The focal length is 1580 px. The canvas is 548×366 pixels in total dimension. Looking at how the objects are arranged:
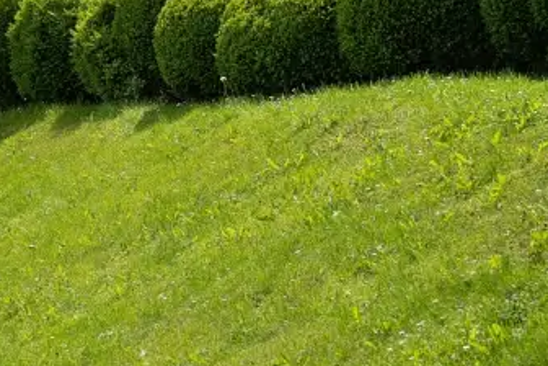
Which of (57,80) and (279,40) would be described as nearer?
(279,40)

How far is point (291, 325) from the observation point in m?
7.31

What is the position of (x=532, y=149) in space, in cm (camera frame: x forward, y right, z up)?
(762, 124, 16)

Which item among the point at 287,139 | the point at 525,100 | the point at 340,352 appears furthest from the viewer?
the point at 287,139

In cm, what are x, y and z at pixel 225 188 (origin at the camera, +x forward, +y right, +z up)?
(982, -30, -4)

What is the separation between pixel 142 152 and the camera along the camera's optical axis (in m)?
11.8

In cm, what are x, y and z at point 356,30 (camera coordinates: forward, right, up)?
(1107, 58, 107)

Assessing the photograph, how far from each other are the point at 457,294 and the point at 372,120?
2.94 metres

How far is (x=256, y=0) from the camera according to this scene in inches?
479

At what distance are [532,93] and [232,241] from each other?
1.83 m

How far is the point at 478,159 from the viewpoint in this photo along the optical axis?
785cm

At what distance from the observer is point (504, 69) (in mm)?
10332

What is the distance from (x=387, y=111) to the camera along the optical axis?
373 inches

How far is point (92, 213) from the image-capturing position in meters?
11.0

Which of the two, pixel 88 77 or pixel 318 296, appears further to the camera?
pixel 88 77

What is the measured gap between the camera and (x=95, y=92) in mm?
14842

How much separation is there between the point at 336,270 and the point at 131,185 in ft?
12.4

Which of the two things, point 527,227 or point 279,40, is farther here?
point 279,40

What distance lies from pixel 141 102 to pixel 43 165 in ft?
3.73

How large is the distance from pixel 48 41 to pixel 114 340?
26.2 feet

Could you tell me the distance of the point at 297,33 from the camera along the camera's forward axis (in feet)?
38.0

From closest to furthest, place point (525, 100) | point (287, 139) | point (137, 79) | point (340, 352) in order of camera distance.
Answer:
point (340, 352), point (525, 100), point (287, 139), point (137, 79)

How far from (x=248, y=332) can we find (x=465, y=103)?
2148mm
